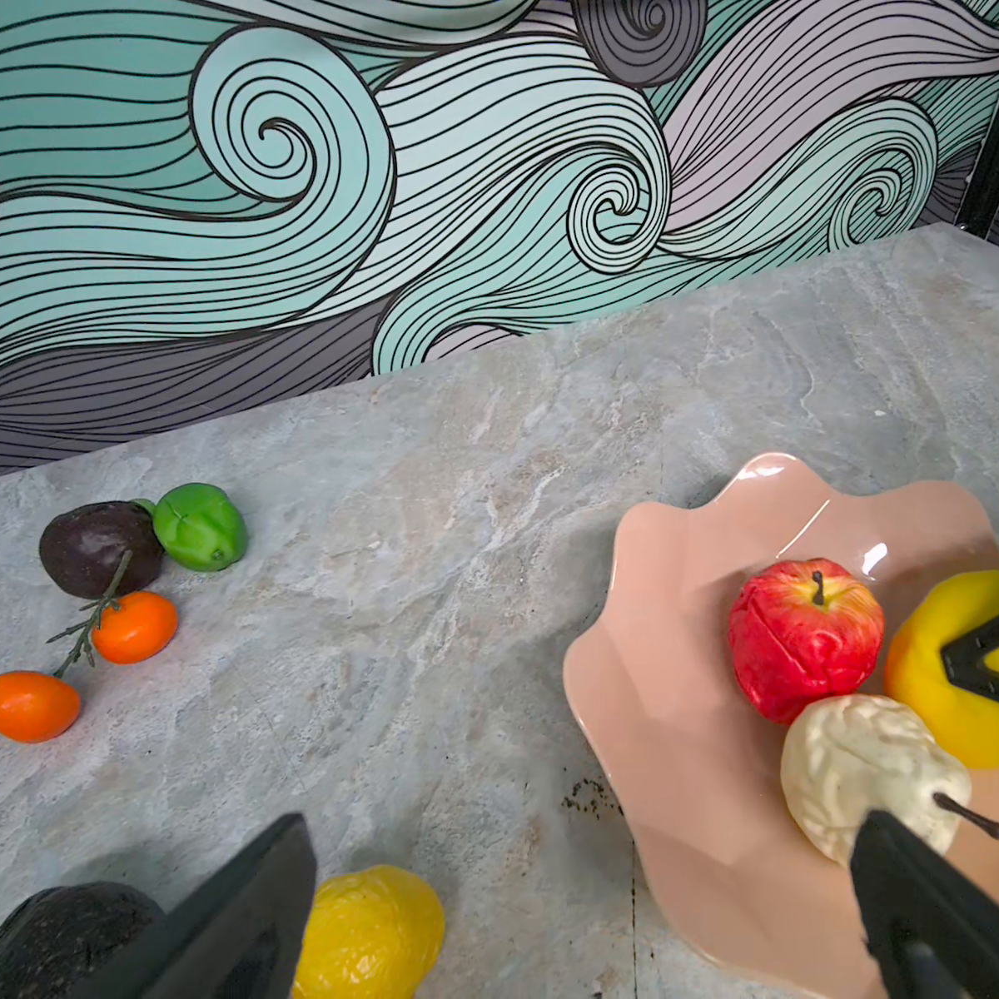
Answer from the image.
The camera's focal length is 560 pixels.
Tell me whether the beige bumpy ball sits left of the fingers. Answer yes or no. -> no
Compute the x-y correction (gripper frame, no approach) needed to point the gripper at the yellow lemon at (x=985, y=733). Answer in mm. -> It's 169 mm right and 92 mm down.
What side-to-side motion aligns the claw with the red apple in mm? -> Just about 104 mm right.
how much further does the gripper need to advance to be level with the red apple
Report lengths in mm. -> 144 mm or so.
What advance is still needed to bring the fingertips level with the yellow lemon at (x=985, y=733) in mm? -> 105 mm from the fingertips.
